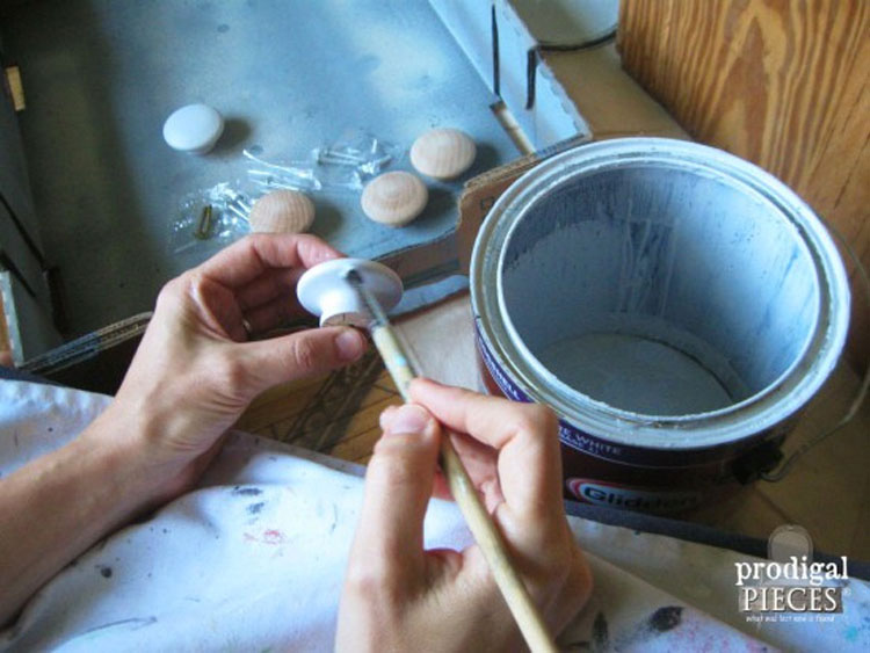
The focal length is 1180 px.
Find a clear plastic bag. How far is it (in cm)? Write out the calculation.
Position in the image: (356, 156)
Opposite edges: (312, 158), (401, 152)
Size in pixels = sqrt((401 - 312)**2 + (158 - 152)**2) = 89 px
True size ~ 5.2 cm
Distance from the camera = focal length * true size / size in pixels = 1180 * 5.2 / 89 = 68.9 cm
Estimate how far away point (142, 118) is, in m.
0.73
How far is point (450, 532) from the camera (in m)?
0.45
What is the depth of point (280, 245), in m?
0.51
